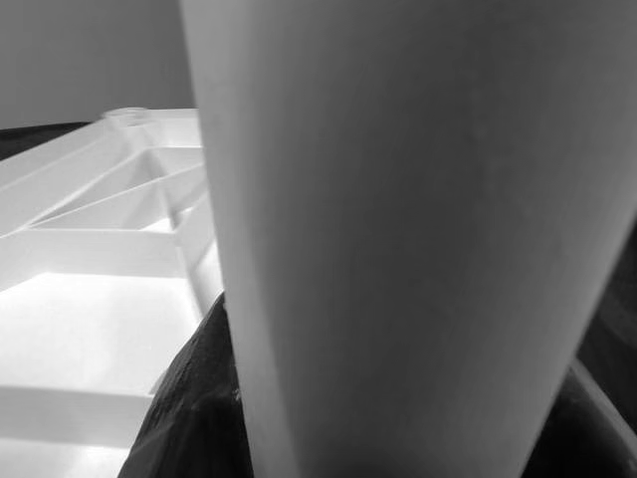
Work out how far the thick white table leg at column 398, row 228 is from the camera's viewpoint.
47 mm.
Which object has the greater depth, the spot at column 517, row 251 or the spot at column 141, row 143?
The spot at column 141, row 143 is further away.
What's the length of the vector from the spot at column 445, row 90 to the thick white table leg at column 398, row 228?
That's roughly 16 mm.
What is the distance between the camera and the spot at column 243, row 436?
Depth: 63 mm.
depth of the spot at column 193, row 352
Its depth is about 62 mm.
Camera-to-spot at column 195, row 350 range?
Roughly 63 mm.
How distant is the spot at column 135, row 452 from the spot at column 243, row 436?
Looks like 16 mm.
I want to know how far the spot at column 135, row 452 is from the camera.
The depth is 55 mm.
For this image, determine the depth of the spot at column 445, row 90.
The depth is 41 mm.
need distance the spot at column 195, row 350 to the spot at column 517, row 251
~48 mm
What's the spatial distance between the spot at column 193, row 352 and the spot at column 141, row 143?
~346 mm
